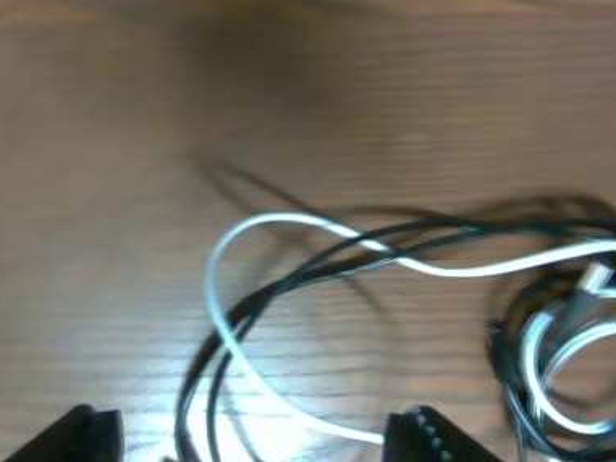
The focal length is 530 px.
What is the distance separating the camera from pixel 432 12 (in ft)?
0.774

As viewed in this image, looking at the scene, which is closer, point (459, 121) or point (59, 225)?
point (59, 225)

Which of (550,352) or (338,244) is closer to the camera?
(338,244)

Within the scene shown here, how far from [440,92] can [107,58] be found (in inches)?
5.63

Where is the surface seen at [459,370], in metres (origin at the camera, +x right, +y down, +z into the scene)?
(0.069, 0.065, 0.248)

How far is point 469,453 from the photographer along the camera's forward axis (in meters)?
0.076

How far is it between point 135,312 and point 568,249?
0.197 metres

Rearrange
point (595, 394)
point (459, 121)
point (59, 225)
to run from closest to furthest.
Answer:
point (59, 225) → point (459, 121) → point (595, 394)

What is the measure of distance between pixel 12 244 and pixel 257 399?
126mm

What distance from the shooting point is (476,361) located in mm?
249

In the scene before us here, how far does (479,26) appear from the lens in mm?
240

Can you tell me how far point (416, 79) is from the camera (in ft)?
0.776

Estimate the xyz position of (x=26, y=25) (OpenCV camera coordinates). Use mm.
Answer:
(-115, -84, 205)

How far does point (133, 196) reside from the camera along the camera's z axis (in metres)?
0.217

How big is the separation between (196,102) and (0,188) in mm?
89

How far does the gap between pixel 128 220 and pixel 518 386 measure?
19.1cm

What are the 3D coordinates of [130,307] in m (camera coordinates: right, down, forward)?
(-0.077, 0.033, 0.219)

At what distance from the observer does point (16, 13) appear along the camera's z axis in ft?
0.670

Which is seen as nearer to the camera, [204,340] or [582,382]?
[204,340]

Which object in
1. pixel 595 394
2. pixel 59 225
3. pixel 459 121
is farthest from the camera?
pixel 595 394

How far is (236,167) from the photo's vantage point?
22.4 centimetres

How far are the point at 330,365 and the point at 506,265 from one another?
9.2 cm

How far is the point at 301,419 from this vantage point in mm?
235
